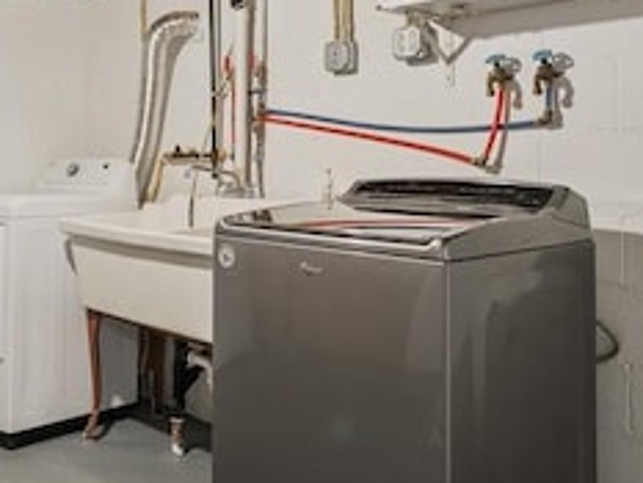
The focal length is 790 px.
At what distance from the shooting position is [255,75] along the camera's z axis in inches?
124

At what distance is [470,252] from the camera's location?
1.75 metres

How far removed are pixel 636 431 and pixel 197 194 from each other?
1802mm

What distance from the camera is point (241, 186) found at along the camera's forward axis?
10.3ft

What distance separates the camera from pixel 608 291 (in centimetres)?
240

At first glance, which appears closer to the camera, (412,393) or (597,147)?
(412,393)

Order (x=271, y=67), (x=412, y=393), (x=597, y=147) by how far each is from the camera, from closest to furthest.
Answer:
(x=412, y=393), (x=597, y=147), (x=271, y=67)

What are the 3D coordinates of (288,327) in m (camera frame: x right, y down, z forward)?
(-0.09, 0.20, 1.94)

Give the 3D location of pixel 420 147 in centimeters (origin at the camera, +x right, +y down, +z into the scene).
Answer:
(30, -31, 270)

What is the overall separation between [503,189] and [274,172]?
109 centimetres

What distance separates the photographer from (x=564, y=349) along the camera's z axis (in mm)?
2129

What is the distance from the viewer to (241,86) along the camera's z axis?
320cm

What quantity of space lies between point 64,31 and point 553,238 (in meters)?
2.79

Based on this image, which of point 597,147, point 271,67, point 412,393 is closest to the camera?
point 412,393

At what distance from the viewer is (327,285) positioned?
1.86 meters

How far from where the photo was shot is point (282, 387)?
1965 millimetres

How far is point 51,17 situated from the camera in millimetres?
3774

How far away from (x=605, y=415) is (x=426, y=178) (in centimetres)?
82

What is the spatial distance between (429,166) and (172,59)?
1.43 m

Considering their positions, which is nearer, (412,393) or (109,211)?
(412,393)

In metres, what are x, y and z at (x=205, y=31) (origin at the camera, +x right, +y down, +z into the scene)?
(-0.51, -0.91, 3.34)

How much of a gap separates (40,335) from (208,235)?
37.2 inches
